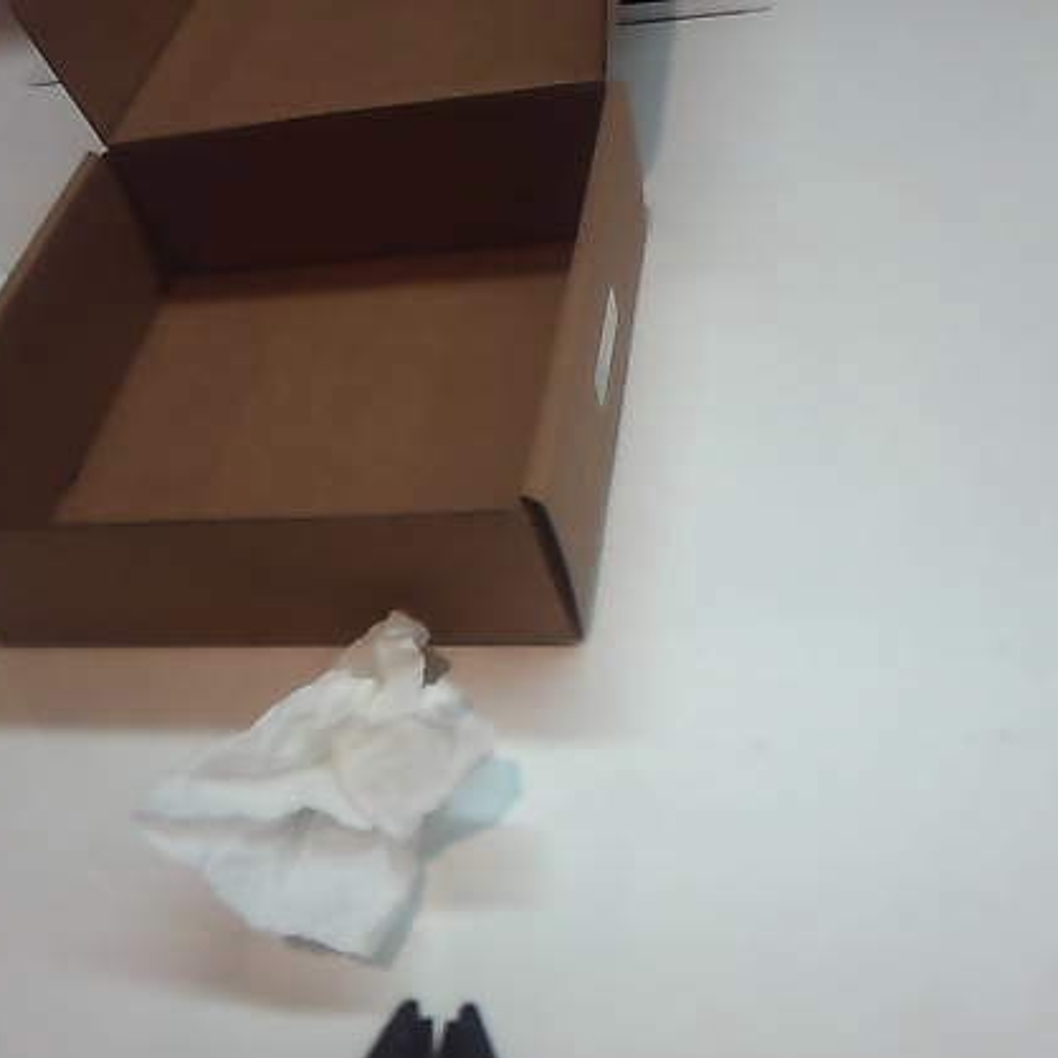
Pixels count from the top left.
<question>0.04 m wide hole, the front-corner ball at column 332, row 798 pass or not
Yes or no?</question>
<answer>No.</answer>
<question>Give me the range from the camera to the front-corner ball at column 332, row 798.</question>
<answer>0.29 m.</answer>
